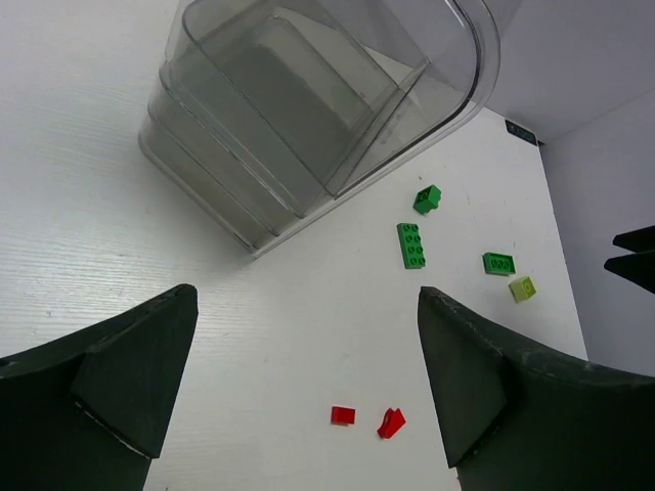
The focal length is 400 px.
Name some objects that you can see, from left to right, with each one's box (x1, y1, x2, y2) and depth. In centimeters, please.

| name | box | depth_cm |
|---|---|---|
| red toy brick | [331, 406, 355, 425] | 43.0 |
| red toy brick | [378, 408, 406, 439] | 45.8 |
| green toy brick | [397, 223, 426, 269] | 56.2 |
| green toy brick | [413, 185, 441, 214] | 57.9 |
| green toy brick | [483, 253, 516, 276] | 65.5 |
| green toy brick | [509, 276, 536, 303] | 66.2 |

